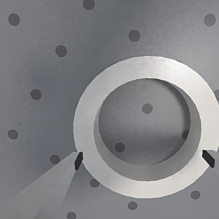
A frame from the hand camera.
true distance the point at (41, 61) to the point at (82, 70) ... 3.2 cm
measured distance the point at (116, 135) to the point at (156, 11) ... 10.1 cm
the point at (116, 135) depth (from camera) ... 16.2 cm
depth of the point at (156, 11) ... 14.0 cm
the point at (165, 109) depth from viewpoint ... 15.4 cm
the point at (53, 125) / the point at (165, 109) distance ... 9.3 cm
